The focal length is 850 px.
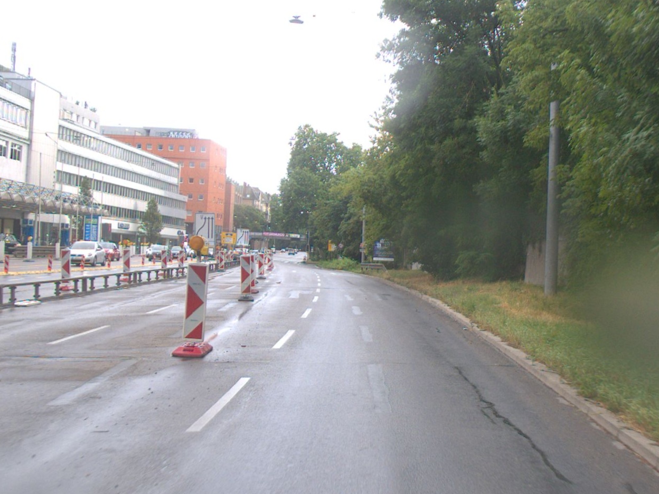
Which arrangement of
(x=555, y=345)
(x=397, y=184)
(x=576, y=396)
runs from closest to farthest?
(x=576, y=396), (x=555, y=345), (x=397, y=184)

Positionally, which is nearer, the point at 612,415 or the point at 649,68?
the point at 612,415

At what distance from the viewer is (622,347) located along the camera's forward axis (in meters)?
11.8

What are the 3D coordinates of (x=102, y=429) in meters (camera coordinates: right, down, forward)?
(-1.93, 1.49, 7.49)

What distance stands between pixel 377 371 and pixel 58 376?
388cm

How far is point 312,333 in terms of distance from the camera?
1621 centimetres

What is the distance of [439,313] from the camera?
888 inches

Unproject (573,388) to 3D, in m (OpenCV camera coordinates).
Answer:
(2.68, 1.49, 9.22)

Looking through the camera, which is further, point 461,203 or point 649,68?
point 461,203

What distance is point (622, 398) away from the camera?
795cm

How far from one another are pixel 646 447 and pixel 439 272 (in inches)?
1228

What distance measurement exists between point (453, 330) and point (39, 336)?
783cm

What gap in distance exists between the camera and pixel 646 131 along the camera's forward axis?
10.9 meters

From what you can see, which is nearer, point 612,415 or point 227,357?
point 612,415

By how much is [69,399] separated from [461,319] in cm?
1198

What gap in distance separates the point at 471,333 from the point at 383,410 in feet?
29.0

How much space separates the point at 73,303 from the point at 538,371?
16.2 metres

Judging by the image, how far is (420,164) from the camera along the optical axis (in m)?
37.0

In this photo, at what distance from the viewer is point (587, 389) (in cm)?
902

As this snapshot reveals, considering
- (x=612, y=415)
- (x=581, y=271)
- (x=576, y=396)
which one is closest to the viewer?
(x=612, y=415)

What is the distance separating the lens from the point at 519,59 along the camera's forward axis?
61.5 ft

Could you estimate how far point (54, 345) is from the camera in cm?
1394

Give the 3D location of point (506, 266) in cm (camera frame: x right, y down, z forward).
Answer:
(650, 68, 3092)
